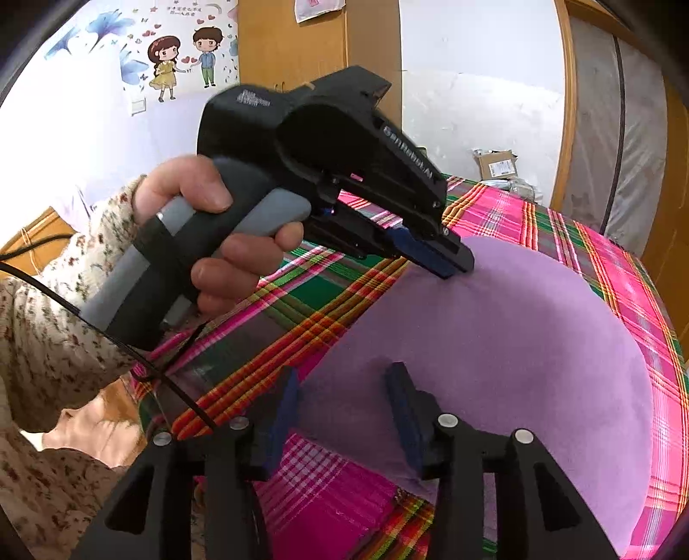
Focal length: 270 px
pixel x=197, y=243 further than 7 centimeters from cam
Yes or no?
Yes.
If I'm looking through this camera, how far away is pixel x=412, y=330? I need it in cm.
14.1 centimeters.
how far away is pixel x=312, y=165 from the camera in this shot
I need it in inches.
4.5 inches.
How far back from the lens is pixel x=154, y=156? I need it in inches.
39.2 inches.
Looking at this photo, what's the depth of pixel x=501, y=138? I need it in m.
1.006 meters.
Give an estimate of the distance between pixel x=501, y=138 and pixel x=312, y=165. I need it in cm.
147.7 centimeters.
